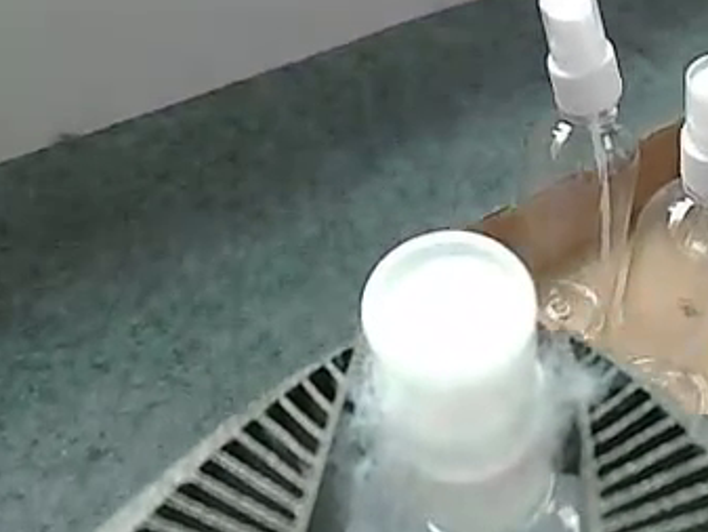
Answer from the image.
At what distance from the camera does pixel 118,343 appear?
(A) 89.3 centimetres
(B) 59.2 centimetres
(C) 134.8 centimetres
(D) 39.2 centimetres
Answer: D
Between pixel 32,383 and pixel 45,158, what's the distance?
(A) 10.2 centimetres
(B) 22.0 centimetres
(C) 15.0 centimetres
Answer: C
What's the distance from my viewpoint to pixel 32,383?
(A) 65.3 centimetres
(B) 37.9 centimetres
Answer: B
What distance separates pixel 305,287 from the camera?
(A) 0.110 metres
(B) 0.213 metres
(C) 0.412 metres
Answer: C
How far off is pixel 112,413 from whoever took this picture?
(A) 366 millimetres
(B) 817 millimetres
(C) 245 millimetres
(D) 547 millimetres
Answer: A
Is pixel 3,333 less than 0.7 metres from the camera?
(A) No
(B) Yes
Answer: B
